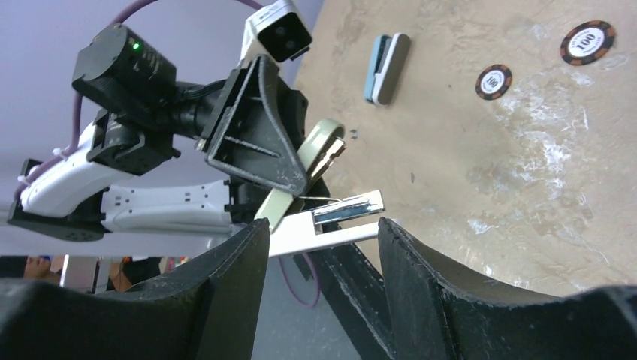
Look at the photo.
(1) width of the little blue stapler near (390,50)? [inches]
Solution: Something like 2 in.
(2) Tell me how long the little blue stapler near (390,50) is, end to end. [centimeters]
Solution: About 10 cm, I think.
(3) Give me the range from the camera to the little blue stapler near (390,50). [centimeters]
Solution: The depth is 47 cm.
